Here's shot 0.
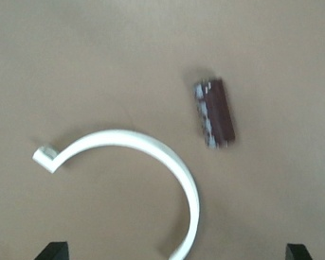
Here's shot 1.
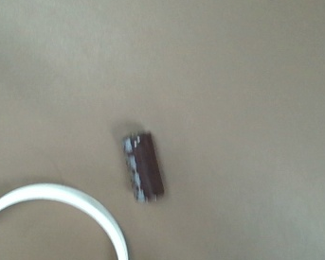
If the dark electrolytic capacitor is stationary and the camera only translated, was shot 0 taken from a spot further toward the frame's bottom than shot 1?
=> yes
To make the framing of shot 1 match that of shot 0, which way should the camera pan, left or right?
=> left
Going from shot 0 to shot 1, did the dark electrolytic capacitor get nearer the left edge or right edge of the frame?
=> left edge
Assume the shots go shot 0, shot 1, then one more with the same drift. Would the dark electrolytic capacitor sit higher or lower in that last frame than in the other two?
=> lower
